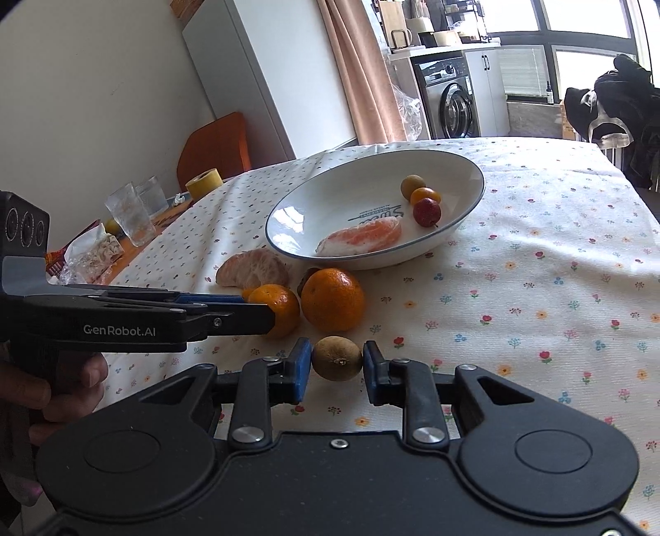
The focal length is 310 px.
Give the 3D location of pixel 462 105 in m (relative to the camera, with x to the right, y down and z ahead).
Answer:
(0.781, -1.055, 1.628)

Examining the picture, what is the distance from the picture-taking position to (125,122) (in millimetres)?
1015

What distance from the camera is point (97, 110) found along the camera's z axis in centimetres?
89.7

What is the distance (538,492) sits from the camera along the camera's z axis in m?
0.034

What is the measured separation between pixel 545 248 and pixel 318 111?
110.3 cm

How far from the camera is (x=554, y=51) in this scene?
150.0 centimetres

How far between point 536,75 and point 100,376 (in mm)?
2999

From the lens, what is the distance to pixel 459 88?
1.576 meters

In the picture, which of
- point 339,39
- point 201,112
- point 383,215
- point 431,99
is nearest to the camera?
point 383,215

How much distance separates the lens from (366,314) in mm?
210

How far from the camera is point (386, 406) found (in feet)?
0.496

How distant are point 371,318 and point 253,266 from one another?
5.12 inches

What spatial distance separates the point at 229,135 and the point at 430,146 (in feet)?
3.143

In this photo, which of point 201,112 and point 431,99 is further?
point 431,99

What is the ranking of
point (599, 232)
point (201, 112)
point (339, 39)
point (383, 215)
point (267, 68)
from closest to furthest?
point (599, 232), point (383, 215), point (267, 68), point (339, 39), point (201, 112)

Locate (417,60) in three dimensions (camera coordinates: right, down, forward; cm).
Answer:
(41.8, -112.6, 131.3)

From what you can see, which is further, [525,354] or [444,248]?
[444,248]

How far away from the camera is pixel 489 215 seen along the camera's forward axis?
0.255 metres

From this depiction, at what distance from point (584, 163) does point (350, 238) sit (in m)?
0.317

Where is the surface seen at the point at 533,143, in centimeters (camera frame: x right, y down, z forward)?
(29.0, -19.3, 36.3)

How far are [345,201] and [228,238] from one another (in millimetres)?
159

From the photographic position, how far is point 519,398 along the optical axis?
0.067 m

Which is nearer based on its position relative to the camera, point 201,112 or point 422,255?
point 422,255
